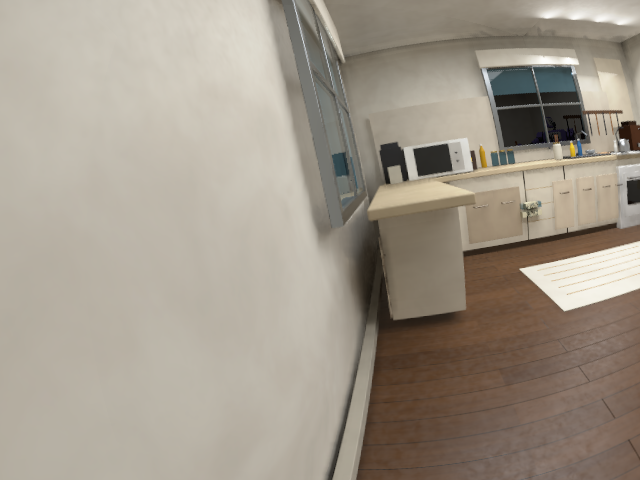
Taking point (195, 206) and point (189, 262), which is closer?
point (189, 262)

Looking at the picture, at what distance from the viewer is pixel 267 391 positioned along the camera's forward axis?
653mm

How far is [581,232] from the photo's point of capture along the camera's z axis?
104.61 inches

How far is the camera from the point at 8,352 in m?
0.163

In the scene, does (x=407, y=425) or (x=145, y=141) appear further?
(x=407, y=425)

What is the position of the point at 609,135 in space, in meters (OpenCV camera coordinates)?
(4.289, -1.548, 2.772)

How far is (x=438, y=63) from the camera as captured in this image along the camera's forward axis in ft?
10.895

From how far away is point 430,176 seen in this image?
299.4 centimetres

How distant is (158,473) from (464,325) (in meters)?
1.965

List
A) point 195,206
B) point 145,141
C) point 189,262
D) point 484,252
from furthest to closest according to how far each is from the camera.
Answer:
point 484,252 > point 195,206 > point 189,262 > point 145,141

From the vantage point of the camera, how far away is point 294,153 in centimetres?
115.0

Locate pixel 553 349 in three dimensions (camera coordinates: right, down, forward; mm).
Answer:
(1320, 619, 1259)

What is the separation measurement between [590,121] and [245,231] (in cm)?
489.0

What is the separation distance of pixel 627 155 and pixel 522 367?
3.364 meters

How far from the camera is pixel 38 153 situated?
224mm

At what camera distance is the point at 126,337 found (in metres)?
0.325

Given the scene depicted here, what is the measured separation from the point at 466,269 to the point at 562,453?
2201mm

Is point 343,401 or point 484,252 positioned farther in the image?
point 484,252

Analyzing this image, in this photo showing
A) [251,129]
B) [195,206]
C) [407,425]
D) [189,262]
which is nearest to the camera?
[189,262]

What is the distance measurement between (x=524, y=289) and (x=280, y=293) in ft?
6.995

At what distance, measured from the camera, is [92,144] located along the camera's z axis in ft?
1.000

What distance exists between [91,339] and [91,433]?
0.117m

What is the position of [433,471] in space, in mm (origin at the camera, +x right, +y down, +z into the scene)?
(436, 889, 856)
